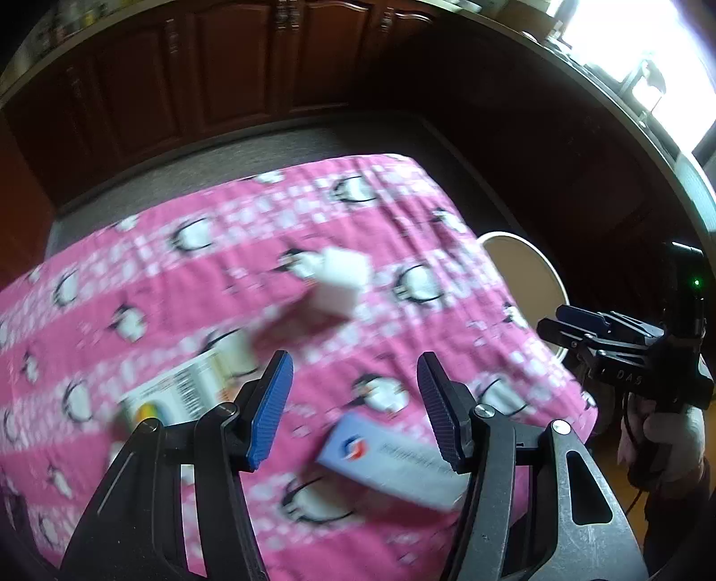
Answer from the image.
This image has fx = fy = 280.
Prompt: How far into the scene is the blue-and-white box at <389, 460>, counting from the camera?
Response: About 17 centimeters.

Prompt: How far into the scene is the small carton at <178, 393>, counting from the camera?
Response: About 17 centimeters.

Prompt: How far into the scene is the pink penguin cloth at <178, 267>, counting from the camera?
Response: About 23 centimeters.

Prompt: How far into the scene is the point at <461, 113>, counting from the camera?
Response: About 107 centimeters.

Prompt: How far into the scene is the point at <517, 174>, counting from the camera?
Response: About 96 centimeters.

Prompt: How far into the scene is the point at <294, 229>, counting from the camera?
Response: About 28 centimeters.

